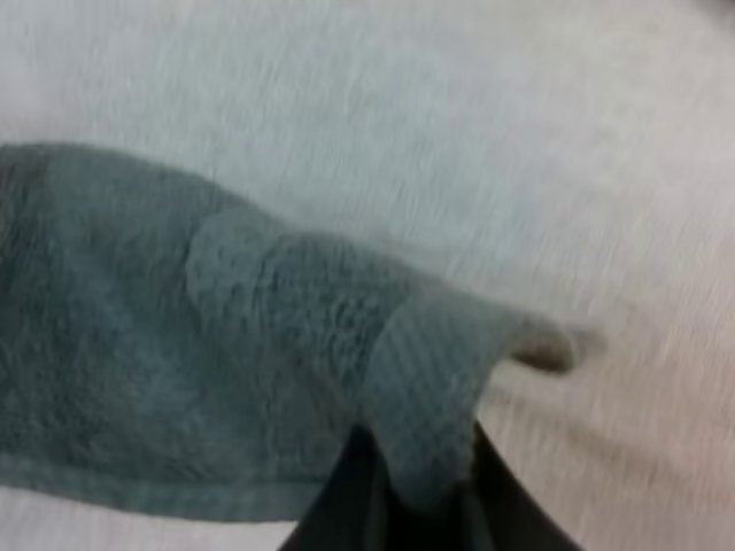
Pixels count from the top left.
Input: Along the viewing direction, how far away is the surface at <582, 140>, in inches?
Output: ~17 inches.
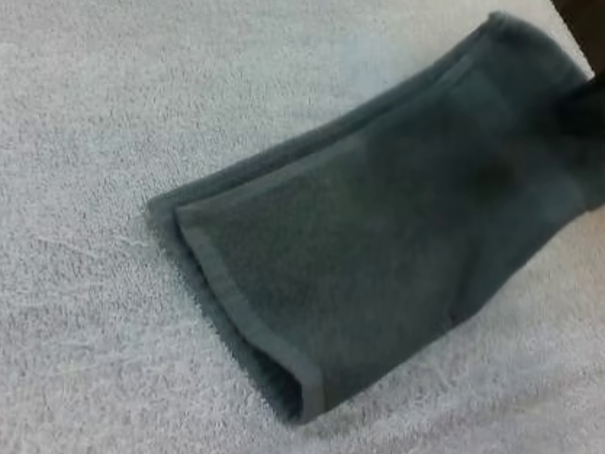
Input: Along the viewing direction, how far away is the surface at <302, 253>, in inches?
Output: ~17 inches.
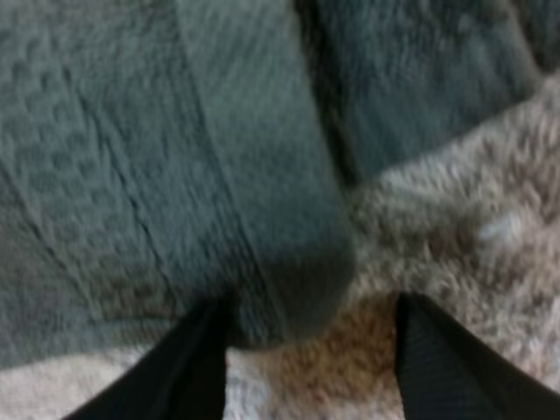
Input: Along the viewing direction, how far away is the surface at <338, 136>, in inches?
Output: ~4 inches.
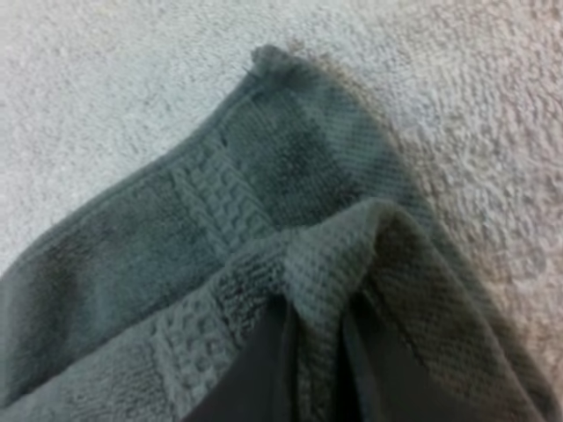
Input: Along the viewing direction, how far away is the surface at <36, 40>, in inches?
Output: ~9 inches.
